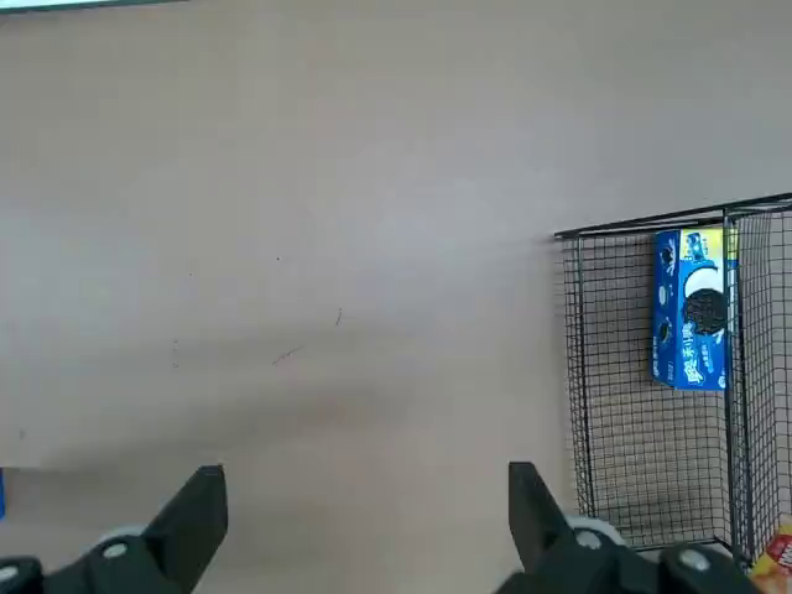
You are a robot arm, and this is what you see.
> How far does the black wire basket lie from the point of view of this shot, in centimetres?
Roughly 58 cm.
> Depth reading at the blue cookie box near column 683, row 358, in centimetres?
Roughly 51 cm.
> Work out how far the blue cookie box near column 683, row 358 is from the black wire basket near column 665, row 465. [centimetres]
Roughly 16 cm.
